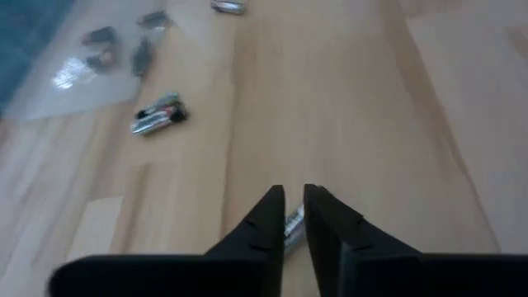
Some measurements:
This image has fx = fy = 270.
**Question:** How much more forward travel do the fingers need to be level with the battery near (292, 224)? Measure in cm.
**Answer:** 2.6cm

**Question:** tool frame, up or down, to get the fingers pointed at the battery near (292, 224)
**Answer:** down

